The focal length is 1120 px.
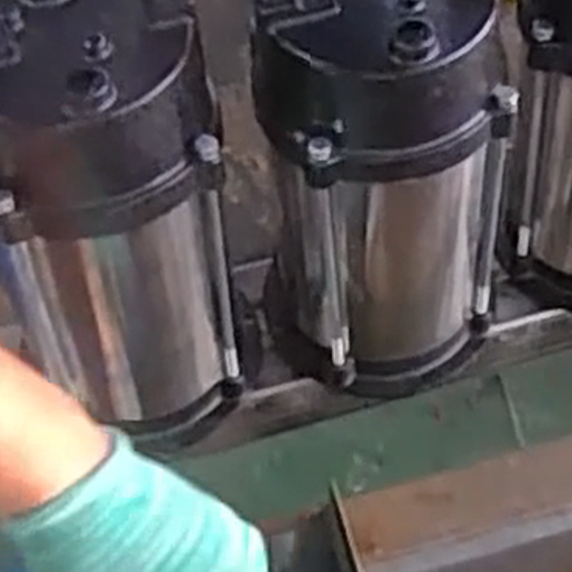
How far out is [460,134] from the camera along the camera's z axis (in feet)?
1.674

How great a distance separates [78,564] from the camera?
454mm

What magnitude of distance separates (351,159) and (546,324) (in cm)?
24.9

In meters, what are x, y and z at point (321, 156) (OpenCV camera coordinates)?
(0.016, -0.059, 0.512)

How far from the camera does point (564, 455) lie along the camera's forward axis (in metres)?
0.625

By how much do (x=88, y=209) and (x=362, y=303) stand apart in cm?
25.8

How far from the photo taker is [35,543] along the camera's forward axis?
456 millimetres

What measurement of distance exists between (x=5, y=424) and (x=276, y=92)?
191mm

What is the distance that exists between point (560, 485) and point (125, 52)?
33.6cm

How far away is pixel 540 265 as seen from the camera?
2.243 feet

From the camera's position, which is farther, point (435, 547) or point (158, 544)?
point (435, 547)

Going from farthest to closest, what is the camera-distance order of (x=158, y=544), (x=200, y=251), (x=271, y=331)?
(x=271, y=331) > (x=200, y=251) > (x=158, y=544)

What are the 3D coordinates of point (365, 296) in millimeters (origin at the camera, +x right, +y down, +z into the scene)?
(50, 7, 704)

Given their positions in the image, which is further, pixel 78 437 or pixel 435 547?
pixel 435 547

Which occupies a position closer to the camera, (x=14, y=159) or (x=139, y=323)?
(x=14, y=159)

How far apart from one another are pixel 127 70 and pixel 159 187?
0.055 meters

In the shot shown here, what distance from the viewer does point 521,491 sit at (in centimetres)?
62.3

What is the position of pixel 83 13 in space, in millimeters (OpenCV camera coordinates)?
(-92, -124, 512)

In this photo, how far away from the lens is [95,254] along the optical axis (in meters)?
0.533

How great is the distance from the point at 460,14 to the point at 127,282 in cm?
21.1

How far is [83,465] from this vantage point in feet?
1.513

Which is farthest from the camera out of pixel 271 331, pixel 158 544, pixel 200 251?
pixel 271 331

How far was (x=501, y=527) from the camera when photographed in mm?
623
